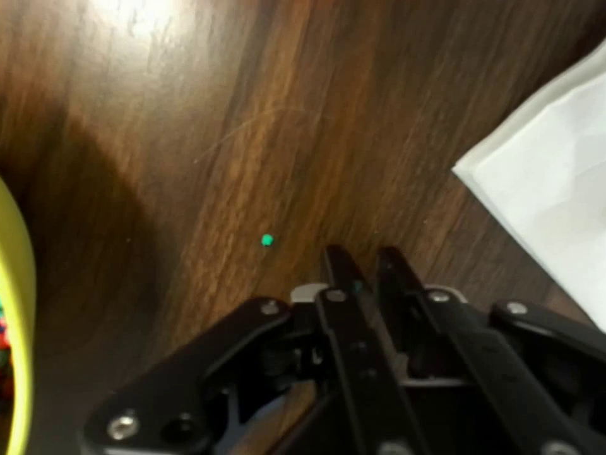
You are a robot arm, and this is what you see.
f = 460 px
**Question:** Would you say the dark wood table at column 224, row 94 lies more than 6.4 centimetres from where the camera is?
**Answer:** yes

